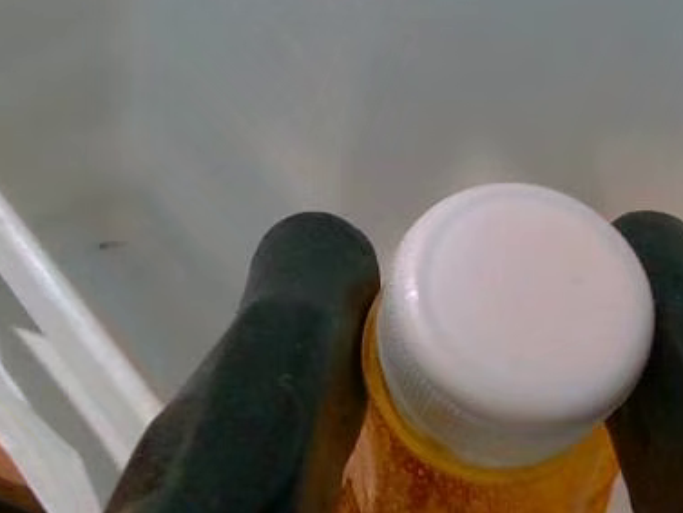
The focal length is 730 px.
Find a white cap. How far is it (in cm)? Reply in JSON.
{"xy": [517, 296], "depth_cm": 7.1}
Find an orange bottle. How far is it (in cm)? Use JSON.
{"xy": [509, 330], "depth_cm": 7.0}
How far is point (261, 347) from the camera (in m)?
0.069
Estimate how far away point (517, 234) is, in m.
0.075
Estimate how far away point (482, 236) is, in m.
0.074
